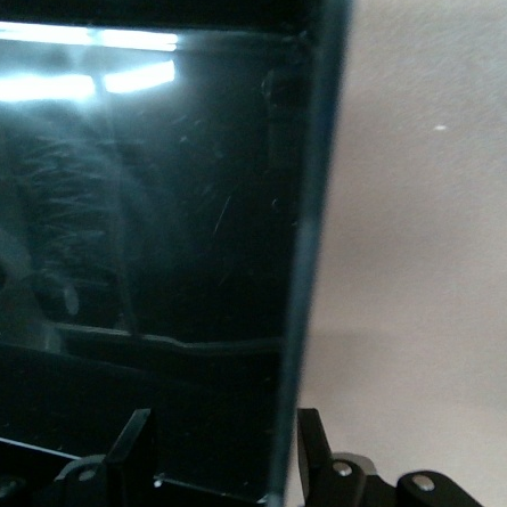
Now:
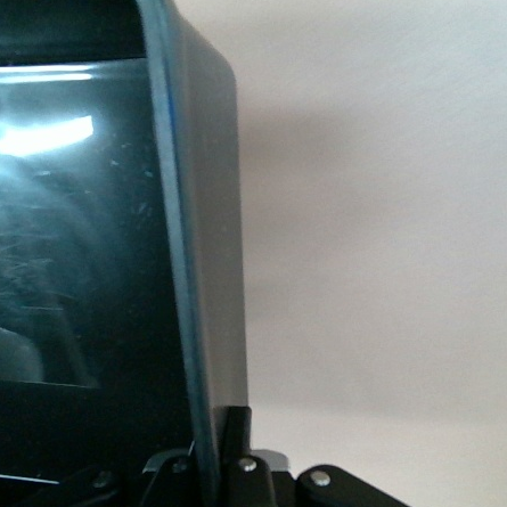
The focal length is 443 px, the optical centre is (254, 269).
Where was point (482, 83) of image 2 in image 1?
out of view
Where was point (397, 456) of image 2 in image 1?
out of view
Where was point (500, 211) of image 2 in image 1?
out of view
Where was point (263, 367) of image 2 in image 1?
out of view
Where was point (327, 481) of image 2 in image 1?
on the gripper
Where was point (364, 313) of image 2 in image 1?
out of view
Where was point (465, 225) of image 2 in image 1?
out of view
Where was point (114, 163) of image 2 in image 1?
moved
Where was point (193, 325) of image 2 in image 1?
moved
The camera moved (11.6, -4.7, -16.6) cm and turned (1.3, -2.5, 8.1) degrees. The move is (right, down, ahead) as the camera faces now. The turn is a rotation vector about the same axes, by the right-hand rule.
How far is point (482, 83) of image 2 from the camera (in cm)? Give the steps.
Match in image 1: out of view, so can't triangulate
Estimated depth ≈ 23.1 cm
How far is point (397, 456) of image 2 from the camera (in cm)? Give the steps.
Match in image 1: out of view, so can't triangulate
Estimated depth ≈ 33.7 cm
